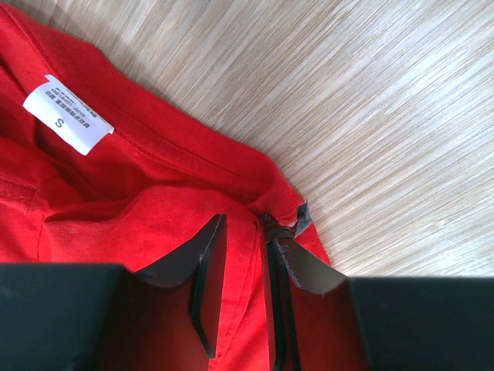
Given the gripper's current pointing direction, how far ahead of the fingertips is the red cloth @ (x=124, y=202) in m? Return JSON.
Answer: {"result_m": 0.012}
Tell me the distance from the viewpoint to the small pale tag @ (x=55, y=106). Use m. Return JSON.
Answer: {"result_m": 0.102}
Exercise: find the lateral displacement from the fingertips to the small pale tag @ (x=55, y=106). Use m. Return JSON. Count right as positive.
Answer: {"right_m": -0.063}
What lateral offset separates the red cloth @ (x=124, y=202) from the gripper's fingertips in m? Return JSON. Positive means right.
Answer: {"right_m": -0.062}
